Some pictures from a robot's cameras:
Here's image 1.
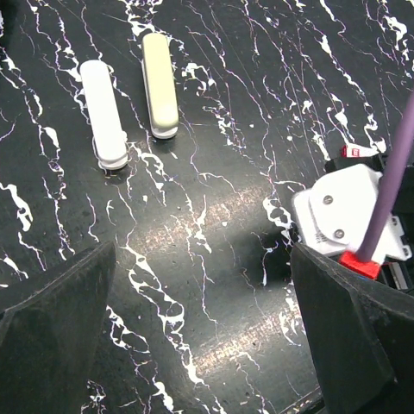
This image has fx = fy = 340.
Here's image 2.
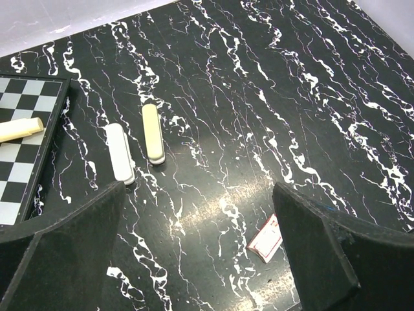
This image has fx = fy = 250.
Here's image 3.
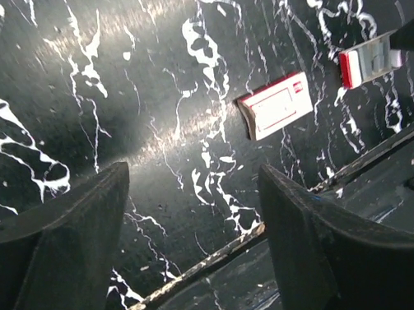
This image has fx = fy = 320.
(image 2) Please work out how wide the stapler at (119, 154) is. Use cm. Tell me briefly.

About 3.3 centimeters.

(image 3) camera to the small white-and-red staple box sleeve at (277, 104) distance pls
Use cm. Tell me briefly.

It's roughly 29.3 centimeters from the lens.

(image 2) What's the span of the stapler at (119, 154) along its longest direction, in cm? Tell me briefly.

It's 11.1 centimeters long.

